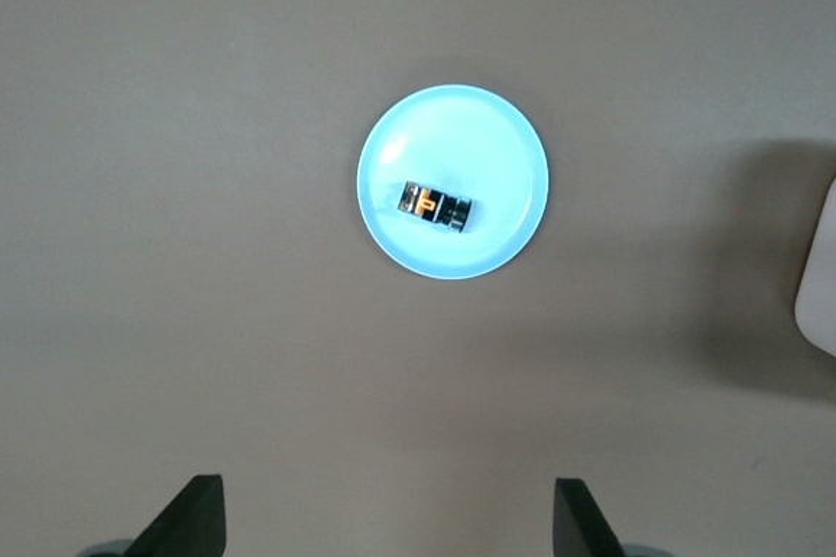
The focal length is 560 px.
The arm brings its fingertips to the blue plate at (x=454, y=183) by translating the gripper 0.040 meters right, 0.140 meters up and 0.408 meters forward.
